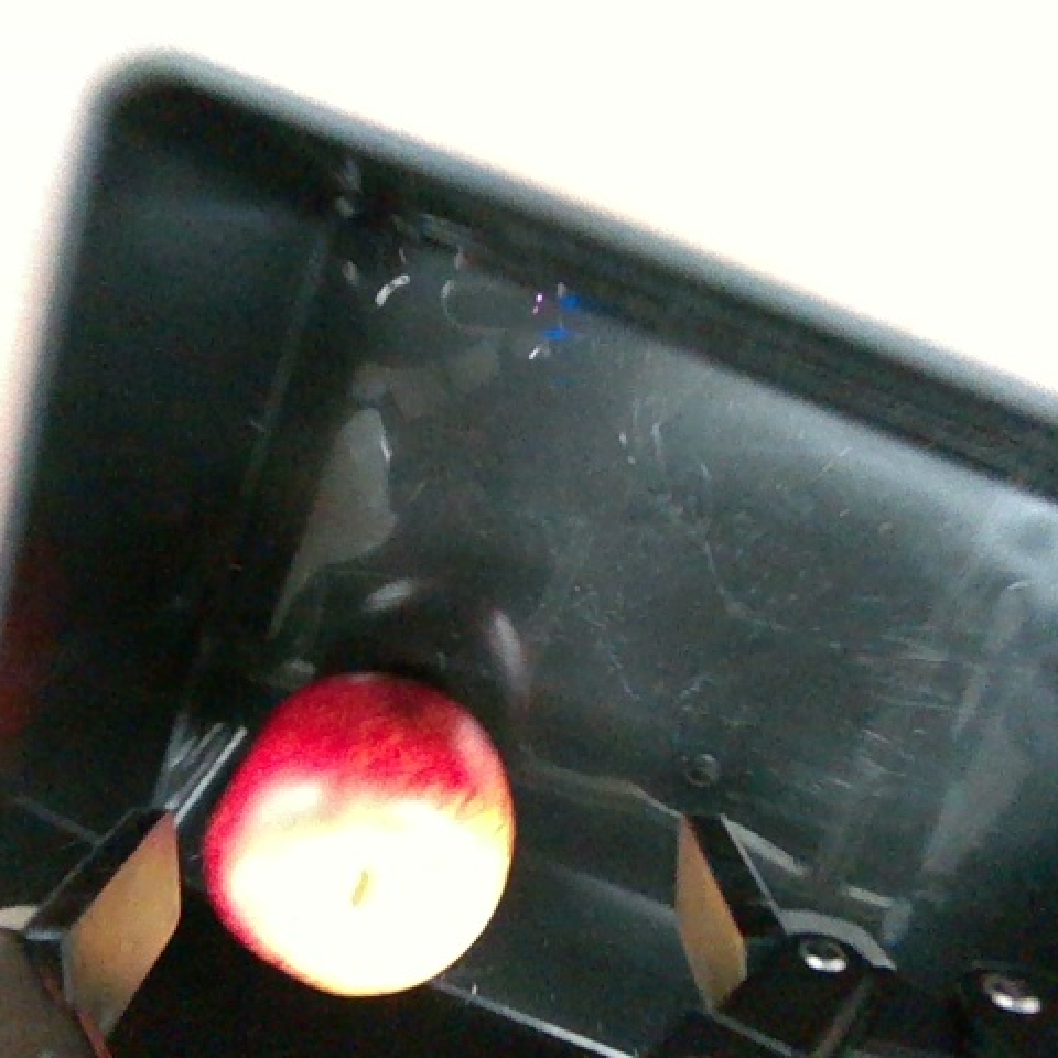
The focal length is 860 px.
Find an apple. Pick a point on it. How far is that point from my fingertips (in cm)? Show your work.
Where the fingertips would meet: pixel (427, 861), depth: about 16.4 cm
Apple: pixel (358, 838), depth: about 18.9 cm
Ahead = object depth - fingertip depth = 18.9 - 16.4 = 2.5 cm
Right of the fingertips: about -1.7 cm
Down from the fingertips: about 0.4 cm
Straight-line distance = sqrt(ahead^2 + right^2 + down^2) = sqrt(2.5^2 + (-1.7)^2 + 0.4^2) = 3.0 cm
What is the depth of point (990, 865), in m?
0.243
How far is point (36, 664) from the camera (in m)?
0.168
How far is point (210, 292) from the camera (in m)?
0.175
